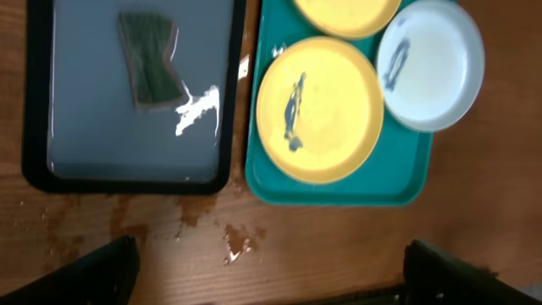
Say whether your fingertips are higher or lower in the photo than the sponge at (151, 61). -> In the photo, the fingertips appear lower than the sponge at (151, 61).
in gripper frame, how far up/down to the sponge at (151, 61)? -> Go 3.2 centimetres up.
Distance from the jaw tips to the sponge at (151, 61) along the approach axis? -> The sponge at (151, 61) is 23.2 centimetres ahead.
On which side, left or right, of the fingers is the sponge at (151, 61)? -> That's left.
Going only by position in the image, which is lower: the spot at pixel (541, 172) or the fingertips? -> In the image, the fingertips appear lower than the spot at pixel (541, 172).
